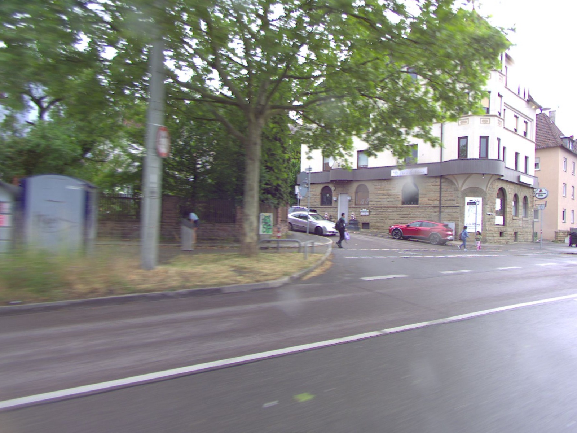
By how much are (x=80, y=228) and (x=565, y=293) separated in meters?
10.2

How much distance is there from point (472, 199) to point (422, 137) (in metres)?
17.5

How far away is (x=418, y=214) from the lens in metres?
28.6

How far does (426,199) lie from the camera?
2833 cm

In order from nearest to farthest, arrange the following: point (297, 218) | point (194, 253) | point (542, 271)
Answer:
point (194, 253)
point (542, 271)
point (297, 218)

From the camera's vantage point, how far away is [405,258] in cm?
1249

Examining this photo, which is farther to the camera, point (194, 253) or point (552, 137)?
point (552, 137)

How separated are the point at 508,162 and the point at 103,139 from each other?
3025cm

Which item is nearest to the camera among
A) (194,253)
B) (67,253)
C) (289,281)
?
(67,253)

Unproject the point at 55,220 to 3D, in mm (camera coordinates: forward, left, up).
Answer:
(7116, 4583, -77)

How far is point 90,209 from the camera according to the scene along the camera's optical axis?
823 cm

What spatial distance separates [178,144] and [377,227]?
2059 centimetres

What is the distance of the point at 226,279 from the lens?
6951 millimetres

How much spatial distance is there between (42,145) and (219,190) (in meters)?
7.20

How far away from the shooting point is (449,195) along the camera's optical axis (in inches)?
1070

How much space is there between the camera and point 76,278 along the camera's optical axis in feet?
19.7

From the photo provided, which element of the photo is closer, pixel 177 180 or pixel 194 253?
pixel 194 253

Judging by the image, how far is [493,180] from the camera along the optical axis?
2773 centimetres

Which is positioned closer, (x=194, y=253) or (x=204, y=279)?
(x=204, y=279)

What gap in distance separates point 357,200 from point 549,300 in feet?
87.6

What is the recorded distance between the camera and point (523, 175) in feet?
101

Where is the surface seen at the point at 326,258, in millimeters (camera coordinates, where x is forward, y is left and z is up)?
(11499, -1230, -1309)

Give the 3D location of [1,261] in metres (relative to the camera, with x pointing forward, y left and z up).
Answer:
(5.61, 4.43, -0.67)
